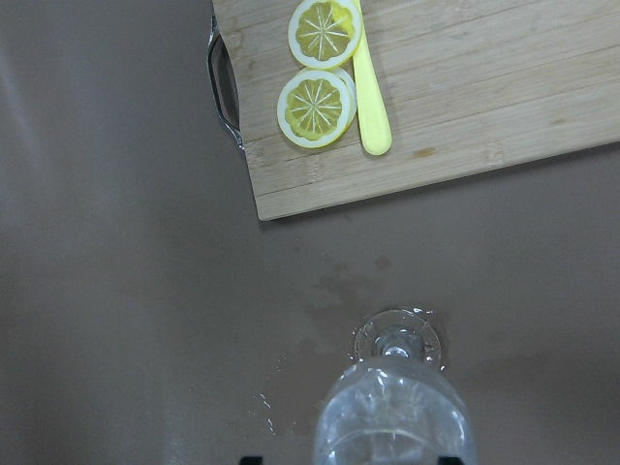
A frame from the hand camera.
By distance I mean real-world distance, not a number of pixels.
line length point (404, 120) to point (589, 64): 13.1 cm.
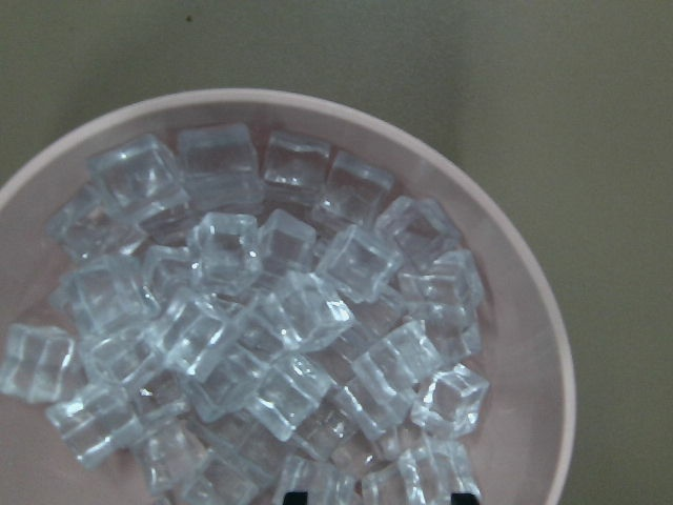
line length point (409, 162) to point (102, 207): 10.6 cm.
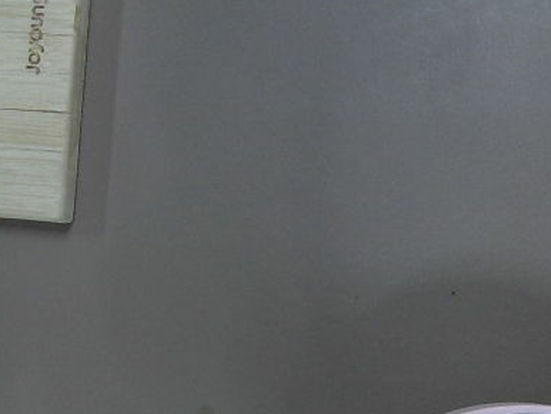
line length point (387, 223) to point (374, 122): 5.9 cm.
